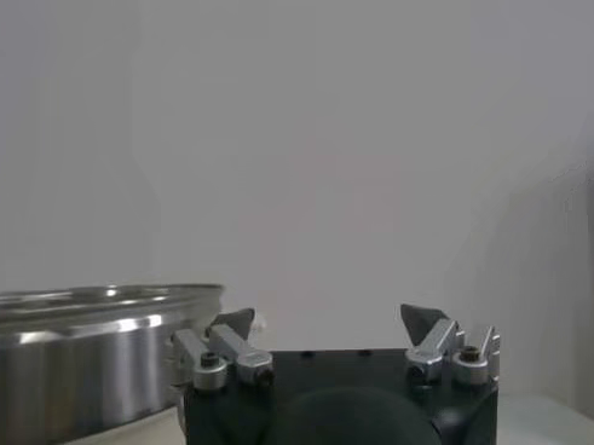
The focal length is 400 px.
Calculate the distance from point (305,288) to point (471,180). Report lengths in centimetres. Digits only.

34.0

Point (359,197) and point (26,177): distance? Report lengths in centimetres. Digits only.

56.5

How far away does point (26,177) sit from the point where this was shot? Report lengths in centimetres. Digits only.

69.3

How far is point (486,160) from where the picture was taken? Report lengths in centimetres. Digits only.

67.6

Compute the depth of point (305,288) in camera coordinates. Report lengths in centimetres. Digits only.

67.0

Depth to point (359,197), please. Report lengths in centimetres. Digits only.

67.7

